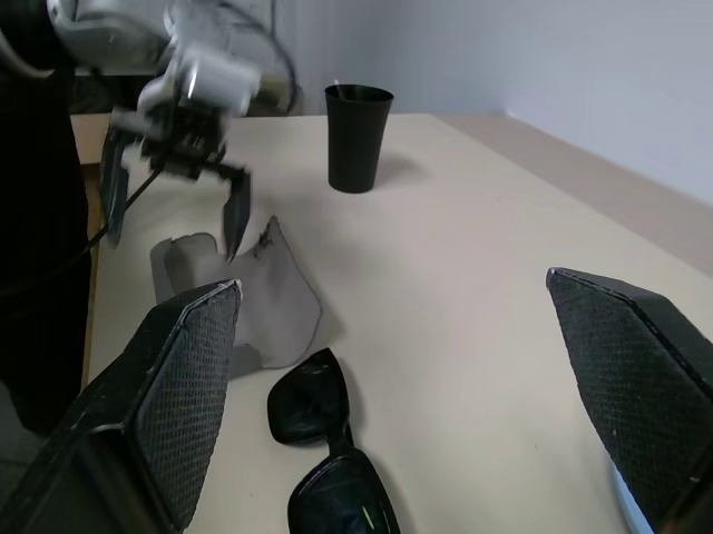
The distance between the lens and pixel (129, 366) is 0.064 m.
A string stretched from the case at (252, 306) to pixel (484, 140) would measure 0.598 m.
A string stretched from the sunglasses at (328, 445) to pixel (658, 495) would measure 0.224 m.
The vector from pixel (129, 366) to pixel (347, 355) has a length of 0.272 m.
The case at (252, 306) and the sunglasses at (328, 445) differ in depth, and the closer of them is the sunglasses.
distance from pixel (684, 260) to pixel (673, 369) is roughly 0.545 m
From the camera's viewpoint, the farther of pixel (673, 369) and pixel (684, 260) is pixel (684, 260).
